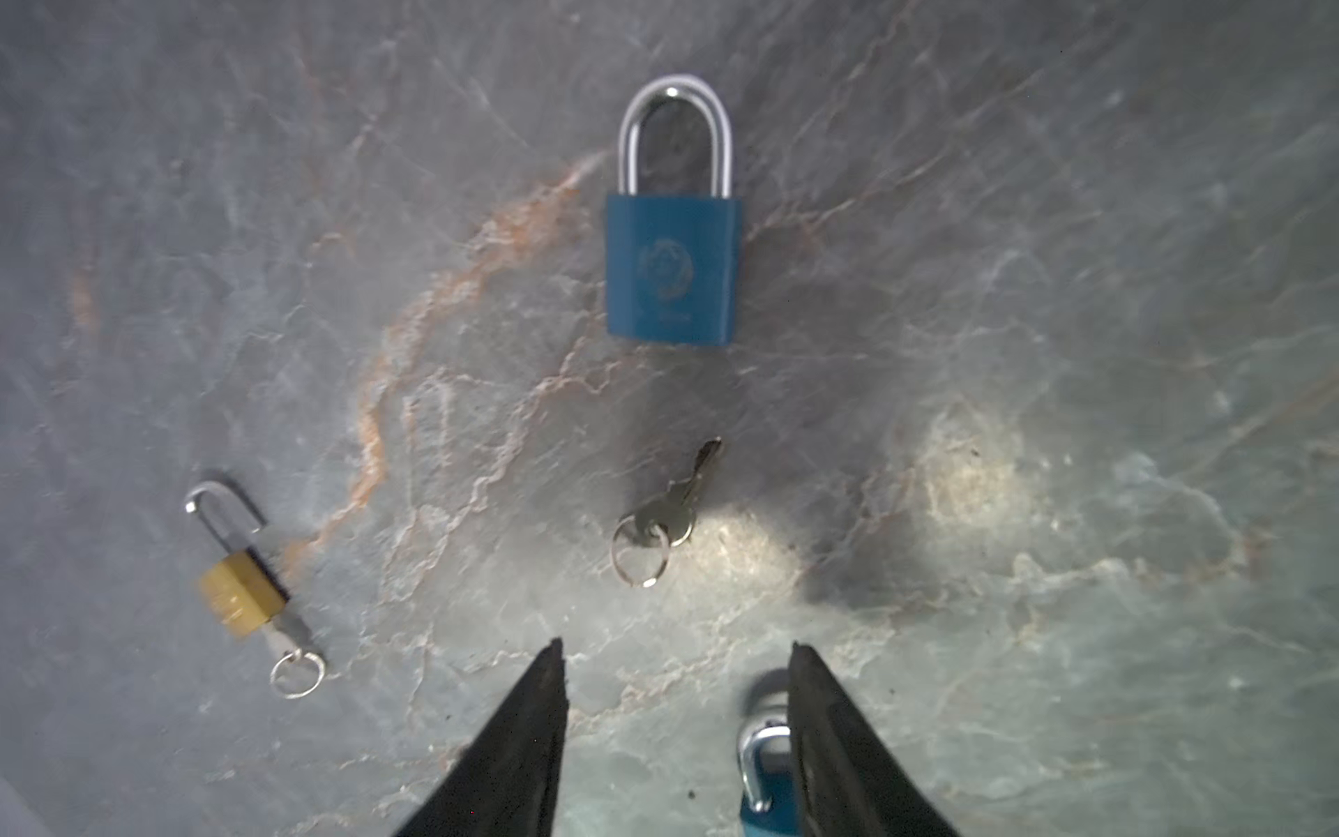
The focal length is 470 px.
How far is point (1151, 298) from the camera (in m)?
0.075
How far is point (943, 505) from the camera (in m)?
0.094
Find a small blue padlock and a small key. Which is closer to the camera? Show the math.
Small blue padlock: at (671, 236), depth ~ 8.3 cm
Small key: at (671, 513), depth ~ 11.2 cm
Comparison: 8.3 < 11.2
Answer: small blue padlock
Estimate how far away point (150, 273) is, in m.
0.138
